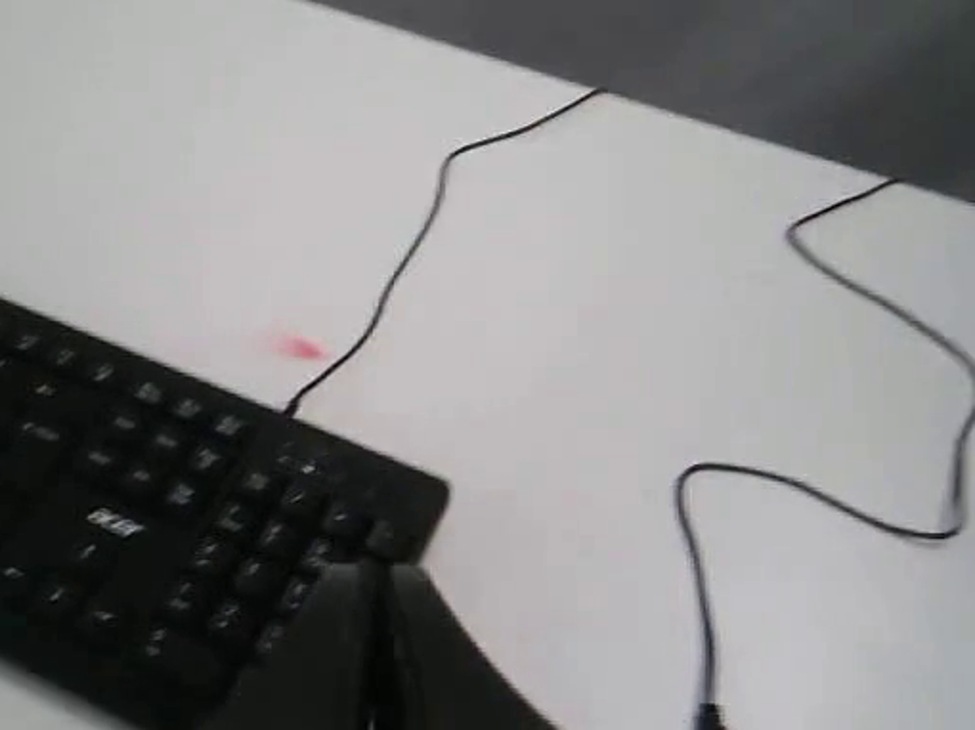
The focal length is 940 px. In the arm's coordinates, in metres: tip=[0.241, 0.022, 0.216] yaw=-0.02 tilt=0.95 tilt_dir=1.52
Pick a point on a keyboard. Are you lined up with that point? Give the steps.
Keyboard: pixel (60, 497)
Going straight down, the gripper lands: below the image
Gap right in the image ≈ -0.106 m
Gap up in the image ≈ 0.144 m
Image right, in the arm's axes = (cos(yaw), sin(yaw)) = (cos(-0.02), sin(-0.02)) = (1.000, -0.020)
Image up, in the arm's axes = (-sin(yaw), cos(yaw)) = (0.020, 1.000)
Move = gap right × image right + gap up × image up = -0.106 × (1.000, -0.020) + 0.144 × (0.020, 1.000) = (-0.103, 0.146) m
New position = tip + move = (0.241, 0.022) + (-0.103, 0.146) = (0.138, 0.168) m
Length of the move = √((-0.103)² + 0.146²) = 0.179 m
Lined up (within 0.02 m)? 0.179 ≥ 0.02, so no
